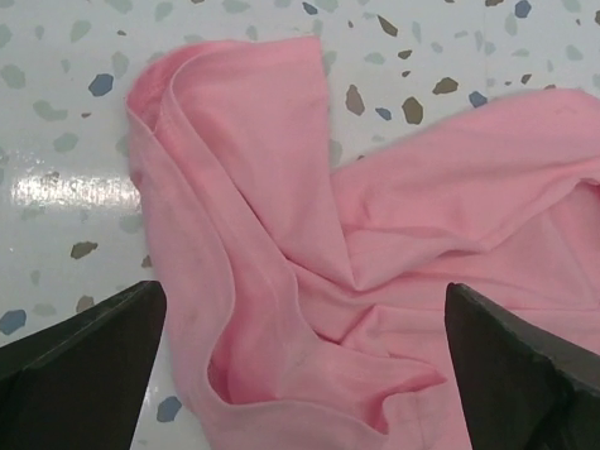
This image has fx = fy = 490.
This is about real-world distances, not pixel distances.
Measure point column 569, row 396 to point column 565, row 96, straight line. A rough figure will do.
312 mm
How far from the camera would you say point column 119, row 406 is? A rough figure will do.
120 mm
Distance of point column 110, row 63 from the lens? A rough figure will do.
301 mm
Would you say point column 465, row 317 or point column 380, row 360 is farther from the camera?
point column 380, row 360
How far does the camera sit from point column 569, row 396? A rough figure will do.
73 mm
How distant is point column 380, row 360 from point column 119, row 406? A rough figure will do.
204 mm
